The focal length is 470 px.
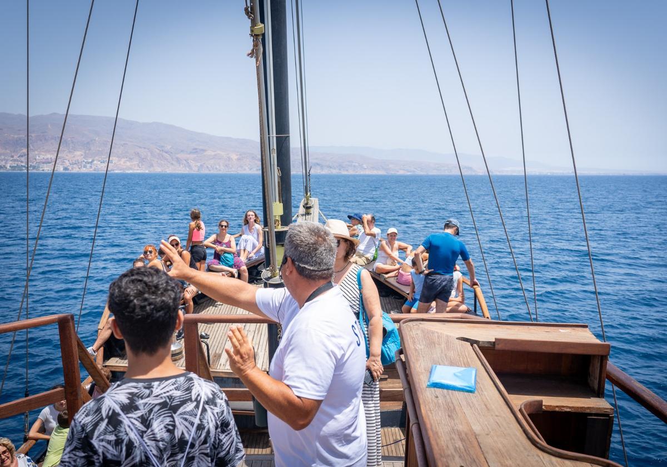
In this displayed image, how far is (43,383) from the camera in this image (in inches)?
420

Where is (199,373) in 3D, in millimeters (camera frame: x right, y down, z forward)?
(-895, 936, 3158)

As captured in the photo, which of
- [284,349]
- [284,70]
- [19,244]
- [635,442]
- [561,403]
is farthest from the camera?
[19,244]

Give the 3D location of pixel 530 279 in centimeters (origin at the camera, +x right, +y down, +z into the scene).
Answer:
(925, 215, 2212)

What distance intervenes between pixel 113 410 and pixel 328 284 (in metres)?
0.85

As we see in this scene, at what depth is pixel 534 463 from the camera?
1496 millimetres

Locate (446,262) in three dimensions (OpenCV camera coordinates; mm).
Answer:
(1402, 364, 5875)

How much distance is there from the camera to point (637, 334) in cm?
1466

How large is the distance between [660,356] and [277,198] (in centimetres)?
1313

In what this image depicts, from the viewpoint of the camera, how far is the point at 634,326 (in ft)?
50.8

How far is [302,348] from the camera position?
1640mm

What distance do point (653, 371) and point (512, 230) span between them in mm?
28541

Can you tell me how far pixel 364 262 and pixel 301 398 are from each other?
6.06 metres

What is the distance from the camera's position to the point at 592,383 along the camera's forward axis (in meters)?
2.65

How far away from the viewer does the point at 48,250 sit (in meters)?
29.1

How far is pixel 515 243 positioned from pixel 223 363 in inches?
1181

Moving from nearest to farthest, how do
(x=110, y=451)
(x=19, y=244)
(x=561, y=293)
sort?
(x=110, y=451)
(x=561, y=293)
(x=19, y=244)

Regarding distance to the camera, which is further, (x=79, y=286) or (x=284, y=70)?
(x=79, y=286)

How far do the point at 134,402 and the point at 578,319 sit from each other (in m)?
17.2

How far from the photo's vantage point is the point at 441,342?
2.46 metres

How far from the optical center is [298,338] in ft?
5.47

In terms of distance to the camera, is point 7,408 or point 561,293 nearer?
point 7,408

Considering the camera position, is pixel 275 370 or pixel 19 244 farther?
pixel 19 244
